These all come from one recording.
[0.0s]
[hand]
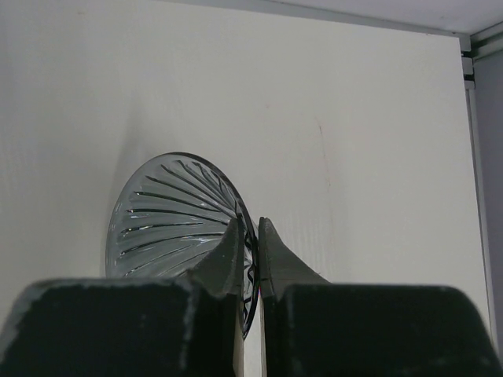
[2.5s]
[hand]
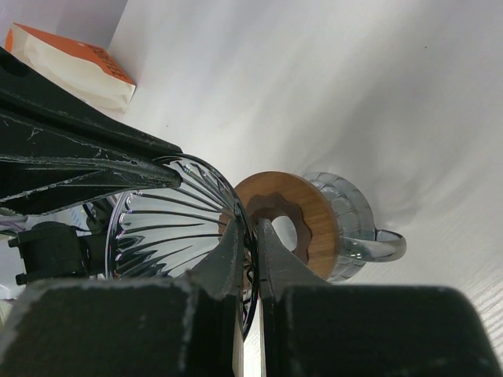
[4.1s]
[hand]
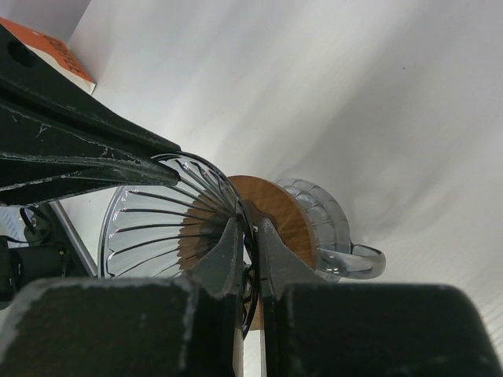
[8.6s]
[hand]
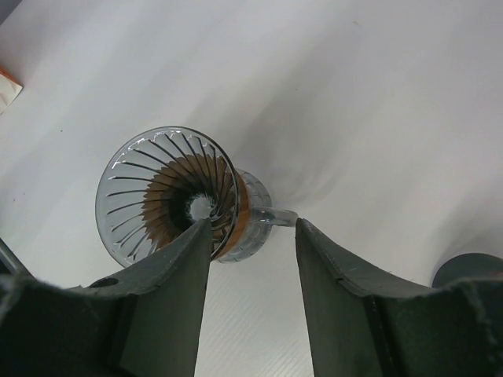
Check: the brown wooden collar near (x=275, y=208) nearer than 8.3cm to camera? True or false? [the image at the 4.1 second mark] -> false
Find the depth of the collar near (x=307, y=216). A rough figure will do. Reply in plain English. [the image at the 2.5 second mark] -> Relative to the camera, the collar near (x=307, y=216) sits at a depth of 21cm.
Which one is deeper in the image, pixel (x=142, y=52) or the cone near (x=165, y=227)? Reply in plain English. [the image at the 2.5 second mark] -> Depth comparison of the cone near (x=165, y=227) and pixel (x=142, y=52): the farther is pixel (x=142, y=52).
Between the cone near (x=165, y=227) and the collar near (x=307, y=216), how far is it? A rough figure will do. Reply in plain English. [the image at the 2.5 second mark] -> The segment joining the collar near (x=307, y=216) and the cone near (x=165, y=227) has a length of 9cm.
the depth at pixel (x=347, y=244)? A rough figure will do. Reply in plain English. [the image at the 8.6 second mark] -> The scene depth at pixel (x=347, y=244) is 34cm.
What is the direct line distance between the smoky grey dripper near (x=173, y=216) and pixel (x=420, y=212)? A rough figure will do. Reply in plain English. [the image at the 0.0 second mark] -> Pixel (x=420, y=212) lies at a distance from the smoky grey dripper near (x=173, y=216) of about 26cm.
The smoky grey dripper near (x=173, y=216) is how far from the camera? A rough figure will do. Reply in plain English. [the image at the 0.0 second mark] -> The camera sees the smoky grey dripper near (x=173, y=216) at a depth of 19cm.
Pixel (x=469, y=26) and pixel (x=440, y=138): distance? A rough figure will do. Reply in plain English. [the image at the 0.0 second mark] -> Pixel (x=469, y=26) and pixel (x=440, y=138) sit about 15cm from each other.
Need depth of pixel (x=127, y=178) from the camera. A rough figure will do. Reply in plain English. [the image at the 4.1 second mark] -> The camera sees pixel (x=127, y=178) at a depth of 15cm.
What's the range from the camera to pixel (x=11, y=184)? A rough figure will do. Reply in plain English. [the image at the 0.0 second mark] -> Looking through the camera, pixel (x=11, y=184) is about 17cm away.
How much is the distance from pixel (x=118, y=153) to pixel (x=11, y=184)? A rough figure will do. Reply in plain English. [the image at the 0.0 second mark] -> As the crow flies, pixel (x=118, y=153) to pixel (x=11, y=184) is 6cm.
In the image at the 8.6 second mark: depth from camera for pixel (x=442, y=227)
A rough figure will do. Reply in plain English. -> The camera sees pixel (x=442, y=227) at a depth of 33cm.
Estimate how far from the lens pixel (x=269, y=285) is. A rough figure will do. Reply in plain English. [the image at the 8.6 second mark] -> Pixel (x=269, y=285) is at a depth of 35cm.
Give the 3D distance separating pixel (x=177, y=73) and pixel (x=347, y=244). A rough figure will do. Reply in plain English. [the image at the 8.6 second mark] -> The 3D distance between pixel (x=177, y=73) and pixel (x=347, y=244) comes to 31cm.
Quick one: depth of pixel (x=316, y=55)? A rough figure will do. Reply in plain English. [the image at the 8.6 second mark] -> The camera sees pixel (x=316, y=55) at a depth of 38cm.
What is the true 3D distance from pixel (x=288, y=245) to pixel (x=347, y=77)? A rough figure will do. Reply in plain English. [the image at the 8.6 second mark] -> In the real scene, pixel (x=288, y=245) and pixel (x=347, y=77) are separated by 21cm, point to point.
